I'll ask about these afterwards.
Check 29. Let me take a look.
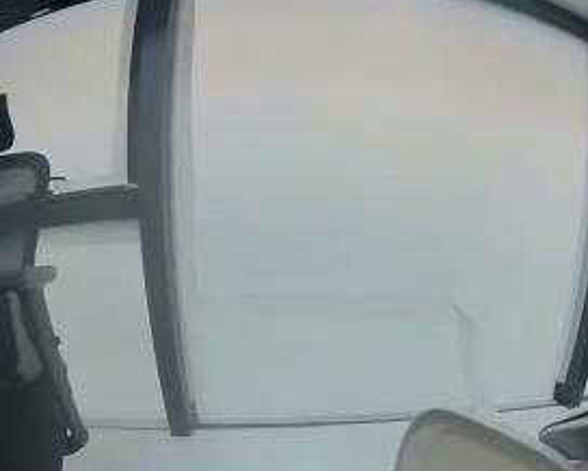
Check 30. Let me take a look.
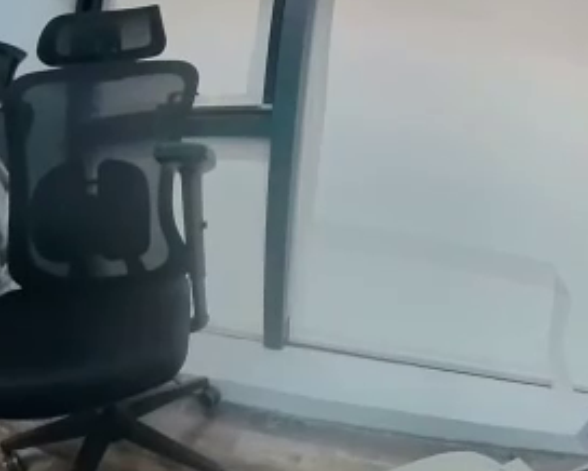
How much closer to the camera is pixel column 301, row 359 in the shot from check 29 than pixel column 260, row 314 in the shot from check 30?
218 mm

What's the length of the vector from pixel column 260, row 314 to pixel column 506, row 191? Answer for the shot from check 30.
1053 mm

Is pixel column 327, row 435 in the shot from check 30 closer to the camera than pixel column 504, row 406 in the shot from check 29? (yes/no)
Yes

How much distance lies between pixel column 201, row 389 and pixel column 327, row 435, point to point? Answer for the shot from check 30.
445 mm

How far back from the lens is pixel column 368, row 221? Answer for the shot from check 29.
1112 mm

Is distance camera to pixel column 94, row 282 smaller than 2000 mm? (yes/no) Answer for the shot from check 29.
Yes

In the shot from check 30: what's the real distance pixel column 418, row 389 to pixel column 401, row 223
603 mm

